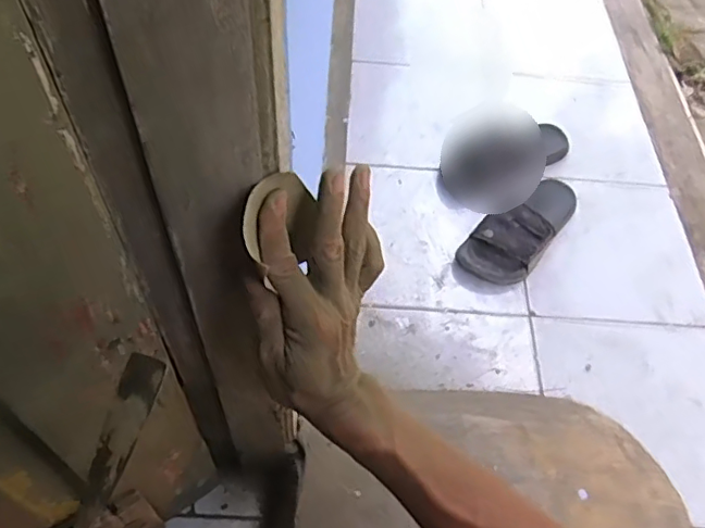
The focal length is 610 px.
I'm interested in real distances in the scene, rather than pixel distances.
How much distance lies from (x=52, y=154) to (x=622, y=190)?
0.98 metres

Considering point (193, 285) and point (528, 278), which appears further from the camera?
point (528, 278)

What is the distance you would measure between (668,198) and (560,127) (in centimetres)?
22.3

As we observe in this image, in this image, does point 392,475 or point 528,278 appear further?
point 528,278

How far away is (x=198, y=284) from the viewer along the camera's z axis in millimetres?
429

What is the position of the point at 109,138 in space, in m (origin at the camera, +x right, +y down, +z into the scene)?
(-0.131, -0.068, 0.330)

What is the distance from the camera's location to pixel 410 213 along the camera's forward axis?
3.346 ft

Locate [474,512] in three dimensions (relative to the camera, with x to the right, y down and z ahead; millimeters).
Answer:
(80, 162, 399)

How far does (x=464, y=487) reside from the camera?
15.98 inches

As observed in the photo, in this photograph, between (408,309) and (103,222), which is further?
(408,309)

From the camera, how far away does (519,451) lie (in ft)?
2.33

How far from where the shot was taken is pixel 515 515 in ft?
1.32

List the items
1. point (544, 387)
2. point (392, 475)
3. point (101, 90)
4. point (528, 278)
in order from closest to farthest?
point (101, 90)
point (392, 475)
point (544, 387)
point (528, 278)

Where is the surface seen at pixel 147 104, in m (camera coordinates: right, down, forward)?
(-0.099, -0.077, 0.298)

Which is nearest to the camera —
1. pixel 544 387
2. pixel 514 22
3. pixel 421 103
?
pixel 544 387

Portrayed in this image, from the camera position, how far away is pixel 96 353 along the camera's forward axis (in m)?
0.41

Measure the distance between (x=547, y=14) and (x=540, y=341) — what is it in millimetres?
807

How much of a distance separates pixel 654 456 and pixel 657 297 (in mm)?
255

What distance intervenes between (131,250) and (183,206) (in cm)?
7.0

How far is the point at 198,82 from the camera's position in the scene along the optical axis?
287mm

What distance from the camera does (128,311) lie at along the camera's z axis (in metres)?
0.40

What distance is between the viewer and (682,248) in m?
1.00

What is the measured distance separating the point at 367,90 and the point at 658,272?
24.11 inches
